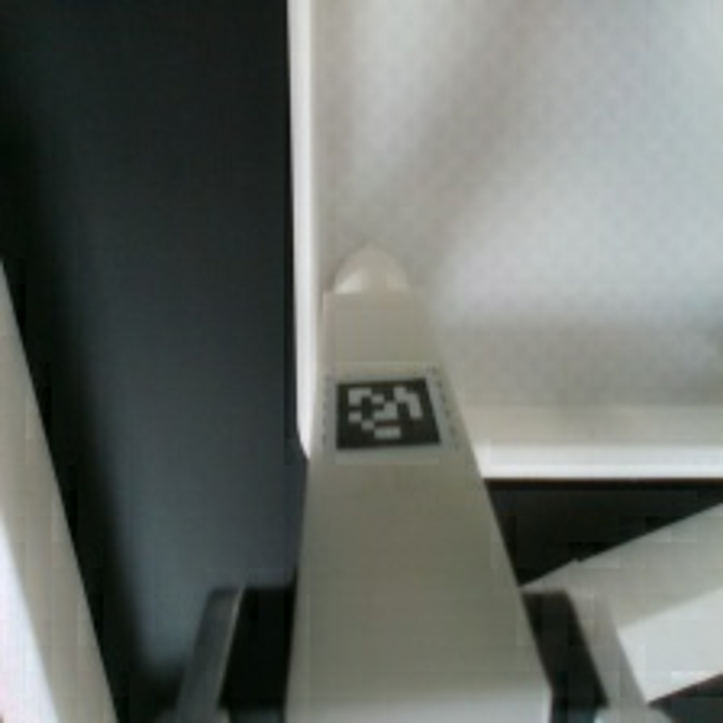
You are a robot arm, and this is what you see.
Seen from the camera, the spot at pixel [514, 217] lies at a depth of 193 millimetres.
Seen from the camera, the spot at pixel [385, 208] lies at a depth of 192 millimetres.
Seen from the camera, the spot at pixel [576, 121] lies at a depth of 188 millimetres.
Seen from the camera, the spot at pixel [388, 121] lies at a depth of 188 millimetres.
Seen from the camera, the spot at pixel [463, 256] lies at a depth of 195 millimetres.
Seen from the camera, the spot at pixel [401, 221] lies at a depth of 193 millimetres.
